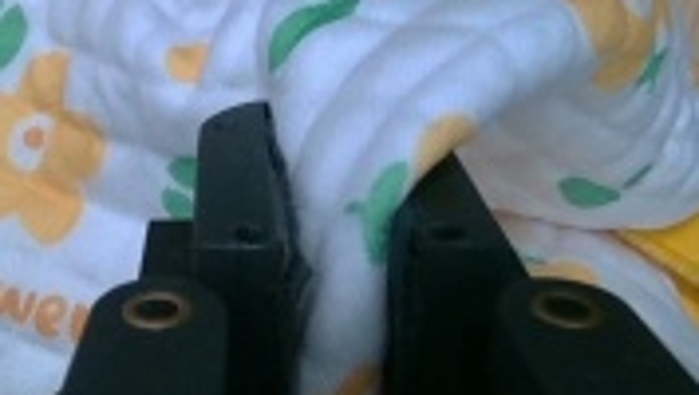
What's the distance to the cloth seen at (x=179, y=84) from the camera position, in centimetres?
13.2 cm
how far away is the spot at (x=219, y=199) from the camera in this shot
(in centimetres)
8.7 cm
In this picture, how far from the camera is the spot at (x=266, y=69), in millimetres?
120 mm
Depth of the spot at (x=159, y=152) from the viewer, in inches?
5.4 in
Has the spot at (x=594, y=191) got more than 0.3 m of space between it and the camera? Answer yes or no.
no
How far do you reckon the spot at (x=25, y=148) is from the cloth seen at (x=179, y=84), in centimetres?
3.6 cm
